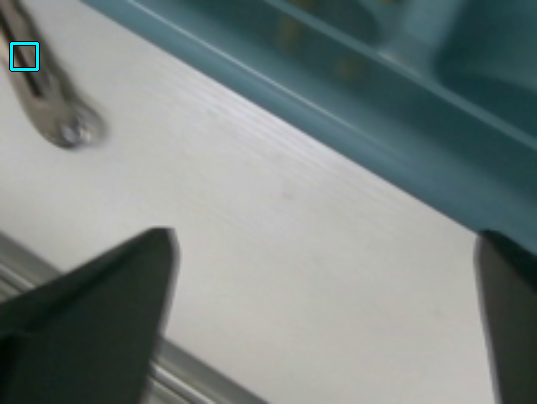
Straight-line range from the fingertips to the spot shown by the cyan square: 29 centimeters.
